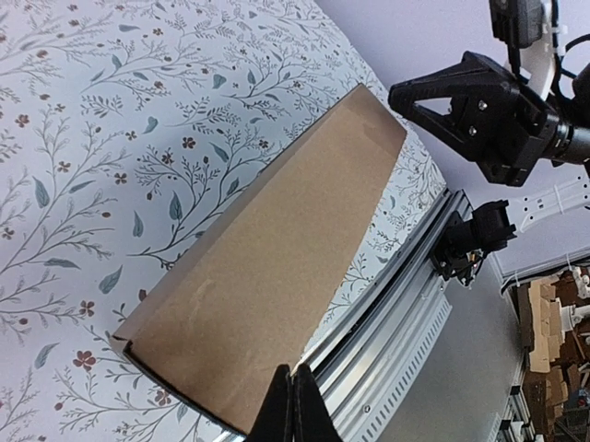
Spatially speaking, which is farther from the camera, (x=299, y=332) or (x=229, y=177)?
(x=229, y=177)

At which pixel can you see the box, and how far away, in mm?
(277, 276), 135 mm

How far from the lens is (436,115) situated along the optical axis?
204 millimetres

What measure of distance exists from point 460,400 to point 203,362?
0.570 meters

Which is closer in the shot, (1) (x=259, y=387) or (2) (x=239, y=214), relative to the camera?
(1) (x=259, y=387)

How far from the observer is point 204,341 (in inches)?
4.24

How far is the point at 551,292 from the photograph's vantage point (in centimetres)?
86.3

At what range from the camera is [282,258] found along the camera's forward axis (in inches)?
5.51

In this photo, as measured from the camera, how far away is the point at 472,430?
0.451 meters

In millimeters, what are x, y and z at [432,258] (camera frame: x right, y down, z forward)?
(258, 78, 535)

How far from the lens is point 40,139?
0.803 ft

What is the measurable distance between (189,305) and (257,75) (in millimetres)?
427

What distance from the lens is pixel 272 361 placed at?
11.9 centimetres

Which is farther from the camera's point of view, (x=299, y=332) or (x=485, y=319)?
(x=485, y=319)

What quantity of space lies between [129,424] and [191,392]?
0.192 m

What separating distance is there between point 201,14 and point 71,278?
1.478ft

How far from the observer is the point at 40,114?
9.86 inches

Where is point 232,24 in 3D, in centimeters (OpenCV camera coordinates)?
(-10.3, -33.4, 47.3)
